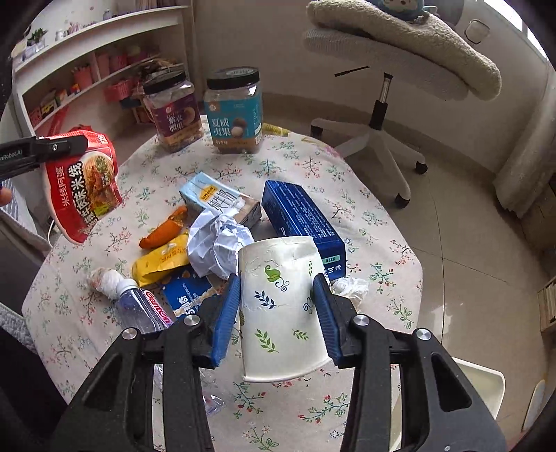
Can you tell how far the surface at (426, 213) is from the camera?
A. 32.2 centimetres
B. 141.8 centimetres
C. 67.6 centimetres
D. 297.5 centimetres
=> C.
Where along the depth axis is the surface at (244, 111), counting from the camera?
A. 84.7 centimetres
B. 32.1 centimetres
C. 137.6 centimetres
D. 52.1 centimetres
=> B.
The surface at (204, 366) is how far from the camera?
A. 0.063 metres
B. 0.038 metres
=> A.
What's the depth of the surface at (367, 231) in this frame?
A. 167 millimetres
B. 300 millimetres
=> B.
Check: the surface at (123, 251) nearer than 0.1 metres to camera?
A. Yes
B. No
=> B.
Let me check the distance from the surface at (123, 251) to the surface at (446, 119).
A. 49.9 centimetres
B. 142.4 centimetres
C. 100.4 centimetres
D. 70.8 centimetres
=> B.
